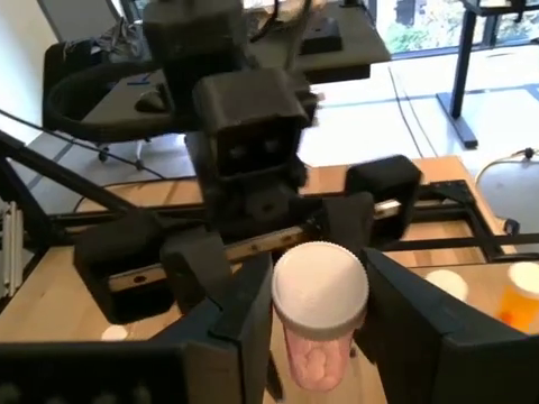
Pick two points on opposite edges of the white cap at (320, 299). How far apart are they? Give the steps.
Physical size ≈ 2.5 cm
Endpoints: (320, 241), (320, 339)
Size in the image = 339 - 241 = 98 px
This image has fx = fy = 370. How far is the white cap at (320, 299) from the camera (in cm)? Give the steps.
Depth = focal length × physical size / size in the image = 370 × 2.5 / 98 = 9.4 cm
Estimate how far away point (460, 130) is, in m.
2.355
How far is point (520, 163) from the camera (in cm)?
204.8
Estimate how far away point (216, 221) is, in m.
0.188
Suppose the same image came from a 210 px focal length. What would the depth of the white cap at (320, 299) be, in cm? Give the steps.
Depth = focal length × physical size / size in the image = 210 × 2.5 / 98 = 5.4 cm
